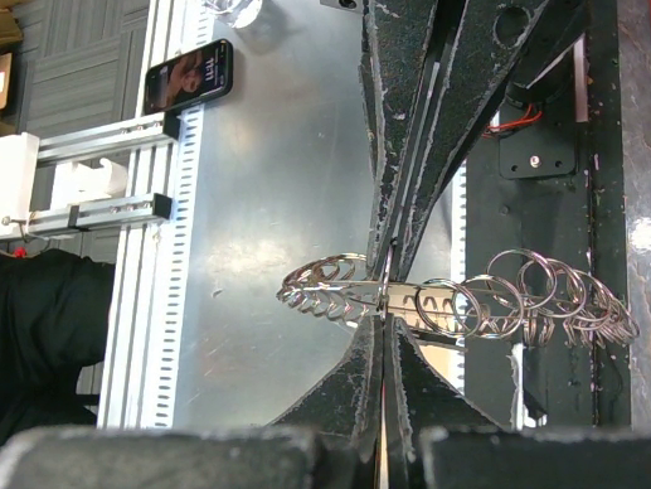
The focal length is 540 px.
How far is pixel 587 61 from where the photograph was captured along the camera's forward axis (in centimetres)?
49.7

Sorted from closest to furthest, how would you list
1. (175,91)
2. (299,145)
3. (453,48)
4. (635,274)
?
(453,48), (635,274), (299,145), (175,91)

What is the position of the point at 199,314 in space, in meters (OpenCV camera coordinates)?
(-0.147, 0.084, 0.667)

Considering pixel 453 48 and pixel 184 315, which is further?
pixel 184 315

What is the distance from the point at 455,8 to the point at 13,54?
2.955m

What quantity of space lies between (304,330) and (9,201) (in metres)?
0.504

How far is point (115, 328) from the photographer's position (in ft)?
2.407

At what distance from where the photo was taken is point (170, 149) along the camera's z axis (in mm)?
746

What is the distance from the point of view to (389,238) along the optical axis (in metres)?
0.156

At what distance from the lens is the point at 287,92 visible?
0.669m

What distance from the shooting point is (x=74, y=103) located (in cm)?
229.3

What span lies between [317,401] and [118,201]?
70.6 cm

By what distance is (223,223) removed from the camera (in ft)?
2.219

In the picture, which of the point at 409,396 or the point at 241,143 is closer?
the point at 409,396

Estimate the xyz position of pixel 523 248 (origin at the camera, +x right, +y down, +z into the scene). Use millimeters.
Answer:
(182, 4, 479)

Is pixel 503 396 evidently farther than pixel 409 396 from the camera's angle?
Yes

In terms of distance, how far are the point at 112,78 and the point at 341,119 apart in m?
1.855

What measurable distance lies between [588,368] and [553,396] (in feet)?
0.126

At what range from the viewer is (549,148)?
0.482 metres

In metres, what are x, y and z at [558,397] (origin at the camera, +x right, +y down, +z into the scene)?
(0.201, 0.132, 0.442)

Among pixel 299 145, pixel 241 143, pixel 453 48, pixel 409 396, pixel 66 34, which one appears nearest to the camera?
pixel 409 396

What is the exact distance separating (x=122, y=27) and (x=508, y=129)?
6.922 ft

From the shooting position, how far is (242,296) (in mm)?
639
